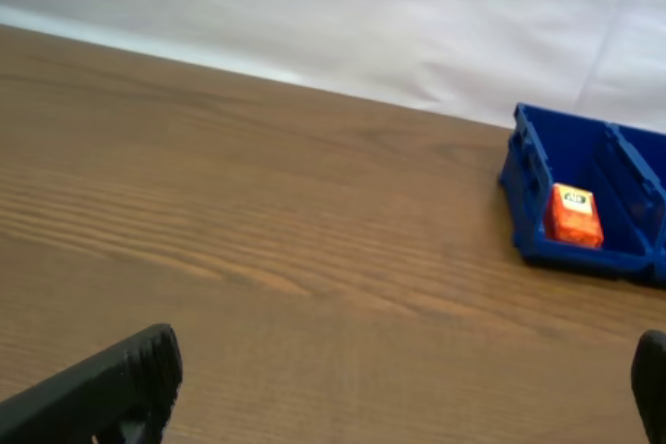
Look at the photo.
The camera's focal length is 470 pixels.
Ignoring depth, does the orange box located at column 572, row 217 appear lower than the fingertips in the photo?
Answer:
No.
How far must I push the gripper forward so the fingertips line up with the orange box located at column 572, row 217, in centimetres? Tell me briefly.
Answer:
27 cm in the pointing direction.
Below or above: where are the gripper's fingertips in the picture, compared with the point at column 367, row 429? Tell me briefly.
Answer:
The gripper's fingertips appear above the point at column 367, row 429 in the picture.
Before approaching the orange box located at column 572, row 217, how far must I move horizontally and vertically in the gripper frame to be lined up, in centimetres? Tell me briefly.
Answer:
You'd move 13 cm to the right and 12 cm down.
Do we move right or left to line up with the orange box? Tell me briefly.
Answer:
Right, I think.
